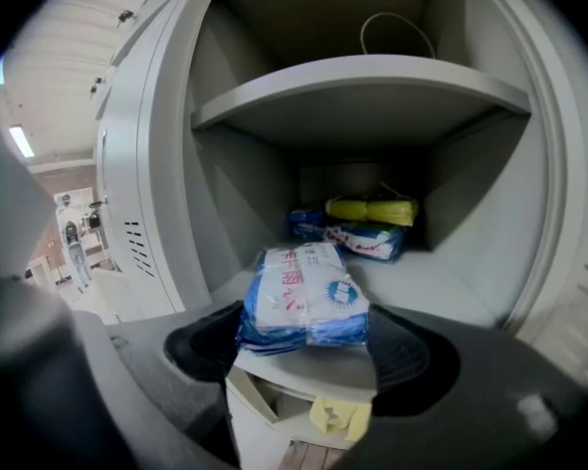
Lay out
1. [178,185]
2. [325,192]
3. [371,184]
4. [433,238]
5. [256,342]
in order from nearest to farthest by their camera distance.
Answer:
[256,342], [178,185], [433,238], [371,184], [325,192]

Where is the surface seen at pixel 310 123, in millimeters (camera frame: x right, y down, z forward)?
(21, -147, 169)

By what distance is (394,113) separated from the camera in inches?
4.55

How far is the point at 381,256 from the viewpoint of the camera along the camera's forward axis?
20.9 centimetres

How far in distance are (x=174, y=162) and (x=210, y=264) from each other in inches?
4.84

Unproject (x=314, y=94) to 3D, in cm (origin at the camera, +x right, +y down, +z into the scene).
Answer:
(1.7, -12.0, 9.9)

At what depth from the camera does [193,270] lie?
11.8 cm

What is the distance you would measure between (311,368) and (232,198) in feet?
0.691

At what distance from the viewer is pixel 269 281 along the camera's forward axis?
0.330 feet

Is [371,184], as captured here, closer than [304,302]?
No

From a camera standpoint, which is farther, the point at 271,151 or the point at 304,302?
the point at 271,151

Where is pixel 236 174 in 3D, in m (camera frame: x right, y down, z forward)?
(-0.085, -0.088, 0.204)

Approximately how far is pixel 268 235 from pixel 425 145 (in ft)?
1.180

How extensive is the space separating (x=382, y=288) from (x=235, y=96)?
0.822 feet

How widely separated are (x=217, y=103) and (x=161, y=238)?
12.9 cm

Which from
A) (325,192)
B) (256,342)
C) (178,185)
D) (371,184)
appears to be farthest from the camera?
(325,192)

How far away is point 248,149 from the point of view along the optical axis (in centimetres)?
22.0

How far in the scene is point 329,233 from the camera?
29.0 cm

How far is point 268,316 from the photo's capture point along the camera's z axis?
0.080 metres

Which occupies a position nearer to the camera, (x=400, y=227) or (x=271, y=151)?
(x=400, y=227)

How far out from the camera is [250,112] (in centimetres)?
13.0

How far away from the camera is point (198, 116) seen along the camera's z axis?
0.116m

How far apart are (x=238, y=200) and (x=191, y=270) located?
12.8 cm
